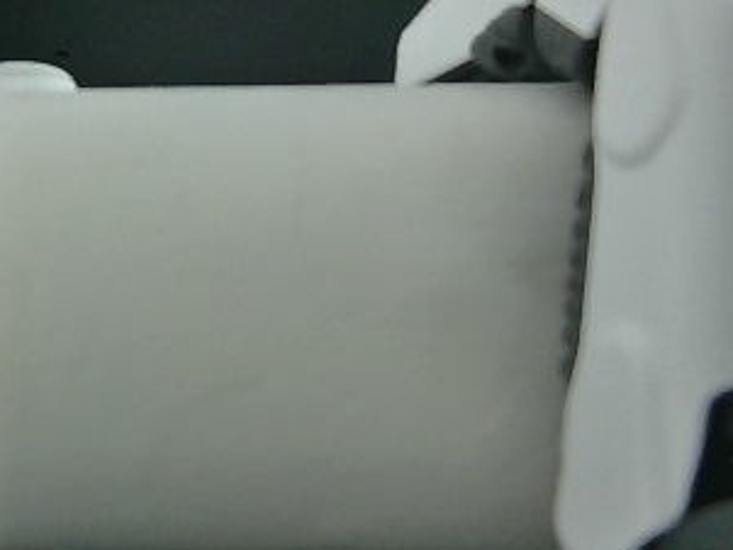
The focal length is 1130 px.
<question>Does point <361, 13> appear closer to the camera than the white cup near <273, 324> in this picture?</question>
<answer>No.</answer>
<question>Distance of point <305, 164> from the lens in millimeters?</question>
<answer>109 mm.</answer>
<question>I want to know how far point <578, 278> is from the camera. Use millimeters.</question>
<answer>108 mm.</answer>
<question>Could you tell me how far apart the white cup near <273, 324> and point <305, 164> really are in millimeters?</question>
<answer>16 mm.</answer>
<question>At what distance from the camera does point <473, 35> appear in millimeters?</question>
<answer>118 mm.</answer>
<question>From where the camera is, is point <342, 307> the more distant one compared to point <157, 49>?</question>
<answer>No.</answer>
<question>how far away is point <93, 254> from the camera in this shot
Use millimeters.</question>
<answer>108 mm.</answer>
